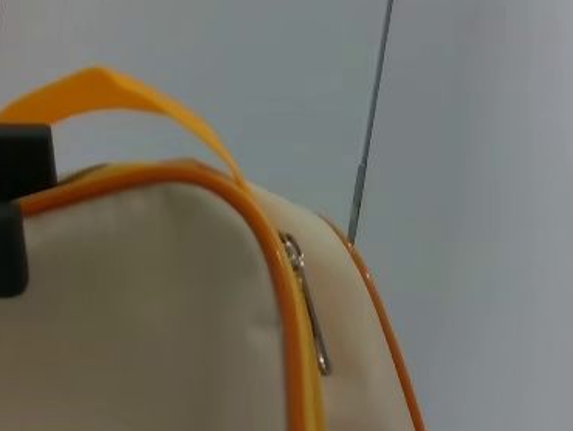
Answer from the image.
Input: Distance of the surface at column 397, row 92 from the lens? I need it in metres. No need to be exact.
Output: Approx. 0.54 metres
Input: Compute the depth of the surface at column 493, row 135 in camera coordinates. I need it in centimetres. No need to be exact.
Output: Approx. 50 centimetres
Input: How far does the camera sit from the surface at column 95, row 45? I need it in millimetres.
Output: Approx. 738 millimetres
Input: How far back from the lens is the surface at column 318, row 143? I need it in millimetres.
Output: Approx. 583 millimetres
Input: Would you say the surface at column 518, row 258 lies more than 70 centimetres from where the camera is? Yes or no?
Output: No
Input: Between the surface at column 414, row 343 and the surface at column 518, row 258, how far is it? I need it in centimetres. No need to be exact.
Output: Approx. 8 centimetres
